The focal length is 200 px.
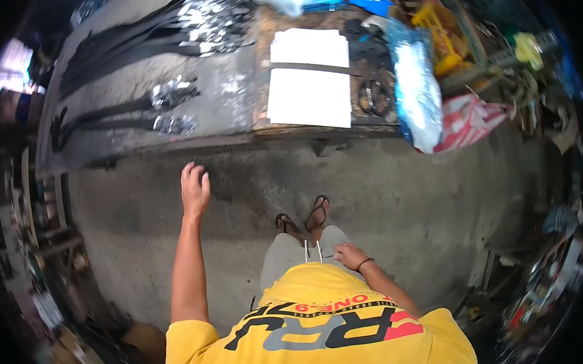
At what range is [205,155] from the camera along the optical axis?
128.5 cm

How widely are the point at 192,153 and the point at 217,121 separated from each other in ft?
2.823

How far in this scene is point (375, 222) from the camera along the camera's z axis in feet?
4.381

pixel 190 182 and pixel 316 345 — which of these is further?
pixel 190 182

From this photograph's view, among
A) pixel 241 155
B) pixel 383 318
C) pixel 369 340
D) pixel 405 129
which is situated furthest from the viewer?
pixel 241 155

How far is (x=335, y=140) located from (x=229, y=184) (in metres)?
0.756

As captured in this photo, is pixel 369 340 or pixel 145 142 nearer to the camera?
pixel 369 340

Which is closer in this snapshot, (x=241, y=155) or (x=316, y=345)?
(x=316, y=345)

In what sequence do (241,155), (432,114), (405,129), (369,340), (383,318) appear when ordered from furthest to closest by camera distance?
(241,155) > (405,129) > (432,114) > (383,318) > (369,340)

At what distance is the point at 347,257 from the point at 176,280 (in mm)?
474

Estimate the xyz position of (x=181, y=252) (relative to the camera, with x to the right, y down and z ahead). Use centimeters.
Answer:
(-24.4, 15.9, 38.4)

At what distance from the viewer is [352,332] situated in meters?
0.191

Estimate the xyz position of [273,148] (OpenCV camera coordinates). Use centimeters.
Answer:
(-11.9, -22.1, 132.7)

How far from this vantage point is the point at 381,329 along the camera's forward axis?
187 mm

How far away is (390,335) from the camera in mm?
173

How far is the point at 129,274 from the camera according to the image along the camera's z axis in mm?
1259

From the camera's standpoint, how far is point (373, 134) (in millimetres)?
563

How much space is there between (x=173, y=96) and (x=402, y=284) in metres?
1.868

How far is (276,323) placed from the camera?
0.719 feet

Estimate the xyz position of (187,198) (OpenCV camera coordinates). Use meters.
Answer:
(-0.267, 0.043, 0.470)

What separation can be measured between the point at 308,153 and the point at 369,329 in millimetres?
1185

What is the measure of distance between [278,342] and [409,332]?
0.168m

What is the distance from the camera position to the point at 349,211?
1315 millimetres
